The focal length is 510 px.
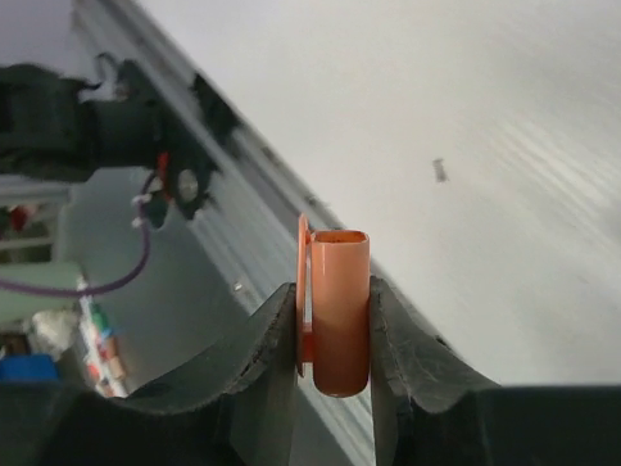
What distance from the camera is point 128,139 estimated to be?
0.462 m

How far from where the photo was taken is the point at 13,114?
0.393 m

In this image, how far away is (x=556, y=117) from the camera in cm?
19.8

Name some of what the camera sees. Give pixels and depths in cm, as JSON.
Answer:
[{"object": "peach plastic cap", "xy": [341, 261], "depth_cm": 11.9}]

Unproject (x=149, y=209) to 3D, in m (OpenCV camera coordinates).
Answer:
(-0.164, -0.024, 0.535)

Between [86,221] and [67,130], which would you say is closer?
[67,130]

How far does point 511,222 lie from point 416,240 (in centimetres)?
5.9

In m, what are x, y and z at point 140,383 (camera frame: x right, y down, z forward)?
(-0.217, 0.193, 0.671)

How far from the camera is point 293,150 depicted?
34.6 cm

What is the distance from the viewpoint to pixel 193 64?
0.444 meters

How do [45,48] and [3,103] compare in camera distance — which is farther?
[45,48]

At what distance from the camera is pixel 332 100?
308 mm

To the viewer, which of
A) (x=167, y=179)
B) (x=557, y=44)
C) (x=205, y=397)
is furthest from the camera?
(x=167, y=179)

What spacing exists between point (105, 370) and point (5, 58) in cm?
42.6

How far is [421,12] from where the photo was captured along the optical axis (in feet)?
0.804

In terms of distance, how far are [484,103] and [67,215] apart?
0.775 meters

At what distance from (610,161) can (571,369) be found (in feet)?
0.293

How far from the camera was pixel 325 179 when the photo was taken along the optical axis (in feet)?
1.063
